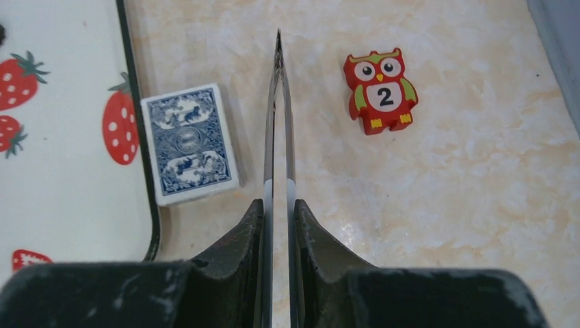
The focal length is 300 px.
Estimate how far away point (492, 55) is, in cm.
27.7
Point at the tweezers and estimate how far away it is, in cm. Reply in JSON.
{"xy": [278, 72], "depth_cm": 26.9}
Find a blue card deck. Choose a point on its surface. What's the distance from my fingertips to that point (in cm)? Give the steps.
Where the fingertips would meet: pixel (282, 206), depth ≈ 14.9 cm
Blue card deck: pixel (194, 167), depth ≈ 23.3 cm
Ahead = object depth - fingertip depth = 23.3 - 14.9 = 8.4 cm
Right of the fingertips ≈ -7.1 cm
Down from the fingertips ≈ -2.0 cm
Distance = sqrt(ahead^2 + right^2 + down^2) = sqrt(8.4^2 + (-7.1)^2 + (-2.0)^2) = 11.2 cm
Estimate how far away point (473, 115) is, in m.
0.265
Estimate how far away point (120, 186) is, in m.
0.244
